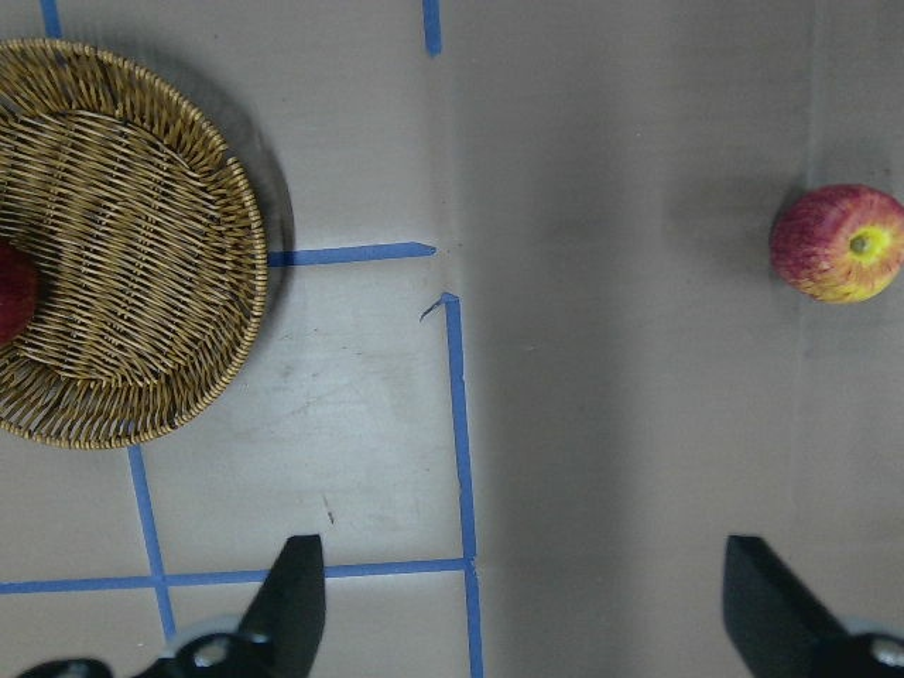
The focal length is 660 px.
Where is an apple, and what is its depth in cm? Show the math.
Pixel: (836, 246)
Endpoints: (836, 185), (836, 302)
Span in pixels = 302 - 185 = 117 px
Physical span ≈ 7.0 cm
Depth = focal length · physical span / span in pixels = 660 · 7.0 / 117 = 39.5 cm
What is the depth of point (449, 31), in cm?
41.0
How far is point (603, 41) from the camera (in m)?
0.411
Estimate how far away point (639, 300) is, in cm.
45.1
